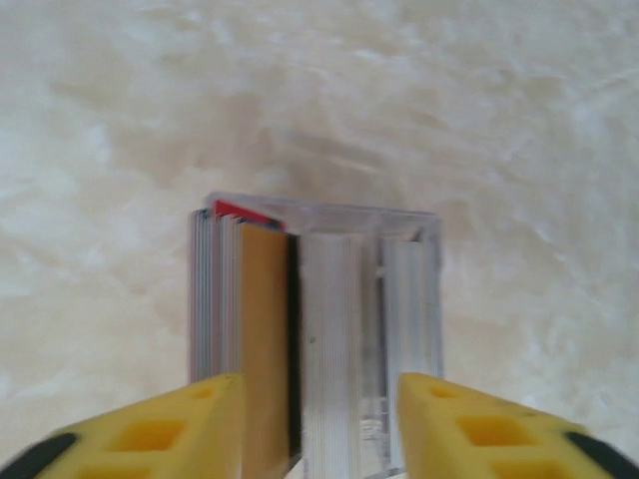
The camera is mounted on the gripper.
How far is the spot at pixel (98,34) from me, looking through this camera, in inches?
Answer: 7.0 inches
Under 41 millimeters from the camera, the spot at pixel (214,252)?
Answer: no
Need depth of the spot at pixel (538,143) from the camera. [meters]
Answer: 0.257 meters
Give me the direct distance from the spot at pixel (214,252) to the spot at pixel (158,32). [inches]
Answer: 5.7 inches
